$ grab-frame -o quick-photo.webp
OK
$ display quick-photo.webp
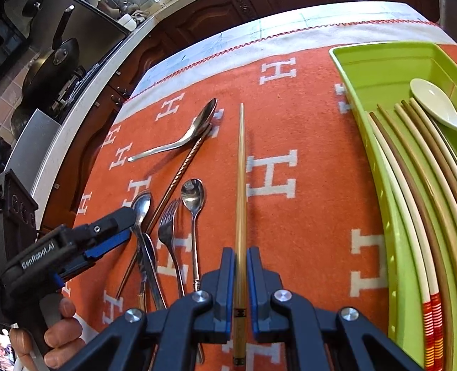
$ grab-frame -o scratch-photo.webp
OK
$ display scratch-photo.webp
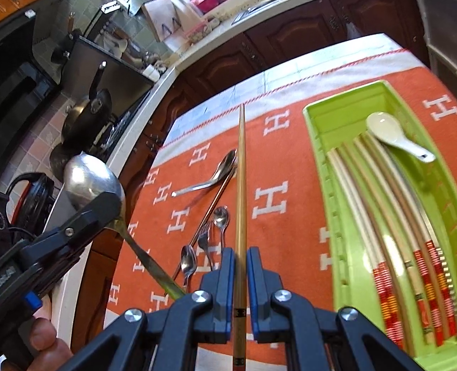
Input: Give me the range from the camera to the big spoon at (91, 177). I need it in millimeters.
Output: 132 millimeters
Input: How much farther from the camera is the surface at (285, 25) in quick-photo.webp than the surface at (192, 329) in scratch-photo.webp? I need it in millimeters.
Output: 236 millimeters
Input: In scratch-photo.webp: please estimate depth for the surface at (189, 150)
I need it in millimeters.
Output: 485 millimeters
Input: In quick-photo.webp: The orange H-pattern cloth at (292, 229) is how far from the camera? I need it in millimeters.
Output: 148 millimeters
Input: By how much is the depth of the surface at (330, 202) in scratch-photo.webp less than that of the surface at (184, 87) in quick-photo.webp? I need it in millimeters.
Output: 157 millimeters
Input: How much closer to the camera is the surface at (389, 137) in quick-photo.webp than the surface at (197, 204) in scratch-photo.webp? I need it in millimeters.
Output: 226 millimeters
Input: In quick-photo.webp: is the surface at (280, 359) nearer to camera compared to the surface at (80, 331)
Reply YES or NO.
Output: YES
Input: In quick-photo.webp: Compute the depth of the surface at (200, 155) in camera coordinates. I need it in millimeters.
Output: 230 millimeters
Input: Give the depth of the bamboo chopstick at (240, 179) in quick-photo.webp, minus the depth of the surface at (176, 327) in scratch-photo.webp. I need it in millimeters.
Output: 92 millimeters
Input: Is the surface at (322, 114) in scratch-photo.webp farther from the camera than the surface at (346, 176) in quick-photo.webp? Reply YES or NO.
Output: YES
